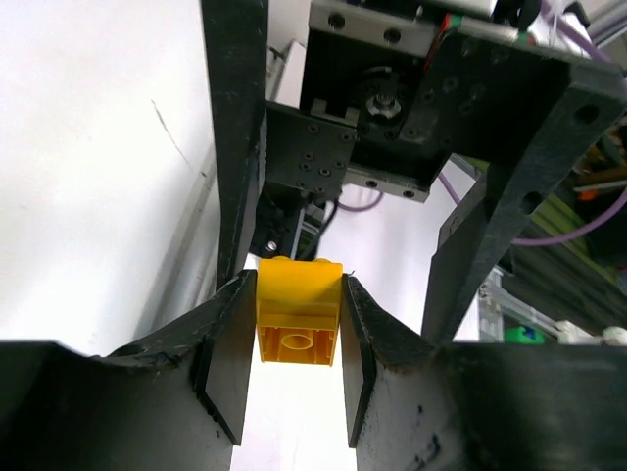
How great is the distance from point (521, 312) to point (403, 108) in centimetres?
77.6

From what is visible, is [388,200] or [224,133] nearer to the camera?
[224,133]

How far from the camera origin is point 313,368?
0.49m

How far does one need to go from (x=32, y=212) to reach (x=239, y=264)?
0.999ft

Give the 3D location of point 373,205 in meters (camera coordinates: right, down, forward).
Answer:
(0.101, -0.056, 0.650)

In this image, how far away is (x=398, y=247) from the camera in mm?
656

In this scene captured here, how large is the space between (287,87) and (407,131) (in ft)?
1.62

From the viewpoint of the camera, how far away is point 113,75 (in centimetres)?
45.0

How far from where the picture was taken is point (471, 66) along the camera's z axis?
0.425ft

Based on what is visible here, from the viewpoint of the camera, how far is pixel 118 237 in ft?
1.31

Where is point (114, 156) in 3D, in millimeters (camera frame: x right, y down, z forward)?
(-220, -91, 423)

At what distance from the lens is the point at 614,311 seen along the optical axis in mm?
3597

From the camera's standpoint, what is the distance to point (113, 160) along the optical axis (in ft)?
1.38

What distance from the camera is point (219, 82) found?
0.13 m

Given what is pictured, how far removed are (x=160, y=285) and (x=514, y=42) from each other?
387 millimetres

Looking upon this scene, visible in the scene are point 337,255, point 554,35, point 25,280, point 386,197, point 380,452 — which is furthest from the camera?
point 386,197

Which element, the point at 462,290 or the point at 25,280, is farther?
the point at 25,280

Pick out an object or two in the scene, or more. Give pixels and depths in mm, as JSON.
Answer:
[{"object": "yellow lego", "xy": [299, 309], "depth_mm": 143}]
